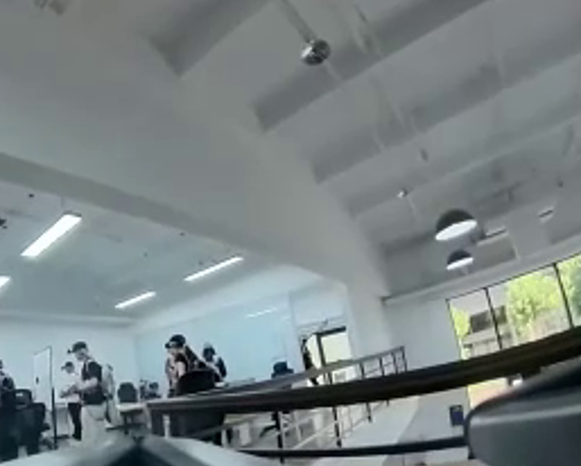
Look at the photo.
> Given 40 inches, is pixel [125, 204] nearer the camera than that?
No
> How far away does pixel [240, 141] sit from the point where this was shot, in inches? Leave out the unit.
129
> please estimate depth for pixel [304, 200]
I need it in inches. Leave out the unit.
168
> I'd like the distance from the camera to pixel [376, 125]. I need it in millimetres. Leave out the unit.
4505
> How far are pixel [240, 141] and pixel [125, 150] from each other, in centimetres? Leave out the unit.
159
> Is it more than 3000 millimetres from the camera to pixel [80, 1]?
No
